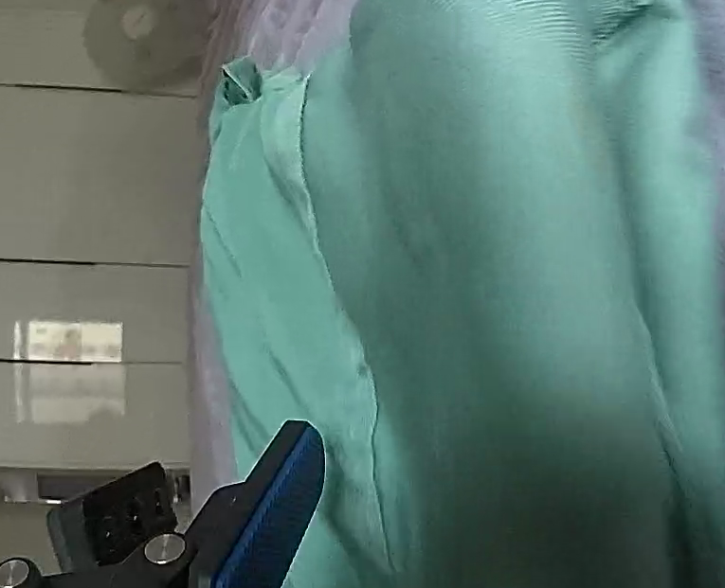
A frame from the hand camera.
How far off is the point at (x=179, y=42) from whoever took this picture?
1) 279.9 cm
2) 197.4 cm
2) 197.4 cm
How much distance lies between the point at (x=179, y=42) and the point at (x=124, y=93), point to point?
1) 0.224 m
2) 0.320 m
2) 0.320 m
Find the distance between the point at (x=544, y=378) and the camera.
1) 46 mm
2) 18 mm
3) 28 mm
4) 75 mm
4) 75 mm
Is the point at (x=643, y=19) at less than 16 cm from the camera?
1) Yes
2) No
1) Yes
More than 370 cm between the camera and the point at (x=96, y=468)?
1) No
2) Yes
1) No
